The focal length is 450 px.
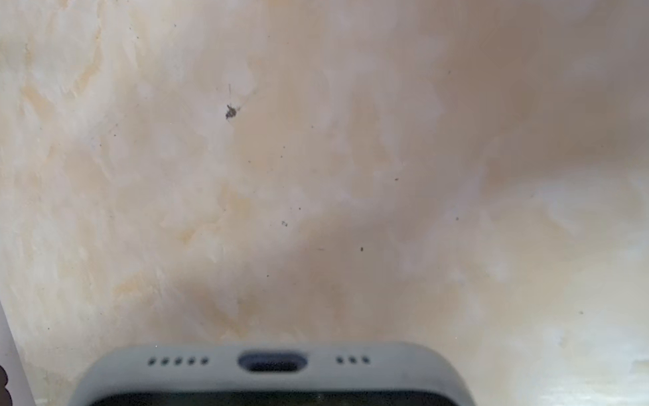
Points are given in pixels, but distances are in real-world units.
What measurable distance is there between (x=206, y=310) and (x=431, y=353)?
215mm

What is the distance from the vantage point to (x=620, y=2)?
0.13 meters

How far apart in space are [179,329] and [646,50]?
0.891ft

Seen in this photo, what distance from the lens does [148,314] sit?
31.3cm

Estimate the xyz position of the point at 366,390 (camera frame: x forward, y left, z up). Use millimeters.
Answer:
(72, -6, -28)

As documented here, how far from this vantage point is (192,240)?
26.3 centimetres

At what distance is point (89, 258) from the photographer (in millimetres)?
355

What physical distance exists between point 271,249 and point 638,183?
147 millimetres

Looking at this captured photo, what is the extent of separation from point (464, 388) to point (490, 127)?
0.10 m

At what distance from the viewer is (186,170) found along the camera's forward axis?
0.832ft

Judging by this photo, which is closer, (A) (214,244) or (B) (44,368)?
(A) (214,244)

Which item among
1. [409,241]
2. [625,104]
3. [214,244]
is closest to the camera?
[625,104]

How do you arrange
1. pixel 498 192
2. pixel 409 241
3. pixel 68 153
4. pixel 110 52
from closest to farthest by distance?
pixel 498 192
pixel 409 241
pixel 110 52
pixel 68 153

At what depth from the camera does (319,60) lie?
18.9cm

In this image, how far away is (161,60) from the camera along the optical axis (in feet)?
0.81

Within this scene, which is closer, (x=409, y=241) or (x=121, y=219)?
(x=409, y=241)

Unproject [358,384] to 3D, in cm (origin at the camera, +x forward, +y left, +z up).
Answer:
(7.1, -0.5, -2.8)

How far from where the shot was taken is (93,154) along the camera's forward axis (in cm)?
31.5

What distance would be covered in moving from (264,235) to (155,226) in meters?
0.10

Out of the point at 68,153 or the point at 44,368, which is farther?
the point at 44,368

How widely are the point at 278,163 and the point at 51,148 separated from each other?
10.03 inches

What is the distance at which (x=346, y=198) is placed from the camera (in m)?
0.19

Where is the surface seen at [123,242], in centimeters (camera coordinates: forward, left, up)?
(31.4, 15.1, -2.8)
